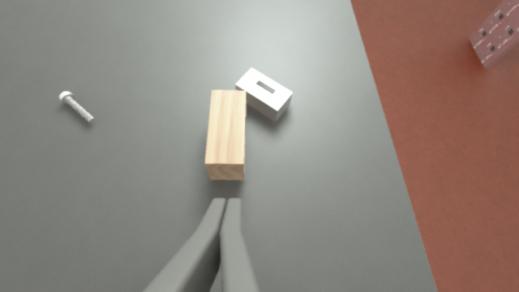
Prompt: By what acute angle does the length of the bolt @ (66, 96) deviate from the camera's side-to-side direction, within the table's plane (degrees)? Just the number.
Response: 39

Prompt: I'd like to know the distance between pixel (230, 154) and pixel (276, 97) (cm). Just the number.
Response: 10

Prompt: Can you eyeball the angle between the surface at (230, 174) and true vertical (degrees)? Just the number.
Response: 0

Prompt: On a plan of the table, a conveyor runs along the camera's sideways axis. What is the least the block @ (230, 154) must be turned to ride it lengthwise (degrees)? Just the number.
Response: 90

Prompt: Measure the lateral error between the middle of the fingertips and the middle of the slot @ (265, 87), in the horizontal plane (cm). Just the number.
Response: 19

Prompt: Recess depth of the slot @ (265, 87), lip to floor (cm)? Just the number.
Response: 1

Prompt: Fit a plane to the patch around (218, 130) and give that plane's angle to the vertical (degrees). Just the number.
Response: 90

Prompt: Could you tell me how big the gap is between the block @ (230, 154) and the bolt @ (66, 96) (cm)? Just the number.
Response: 15

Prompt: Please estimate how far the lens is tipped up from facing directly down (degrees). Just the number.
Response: 26

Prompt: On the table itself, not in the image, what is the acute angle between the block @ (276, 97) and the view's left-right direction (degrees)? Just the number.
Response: 36

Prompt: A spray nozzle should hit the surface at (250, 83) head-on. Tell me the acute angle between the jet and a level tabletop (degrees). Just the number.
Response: 90

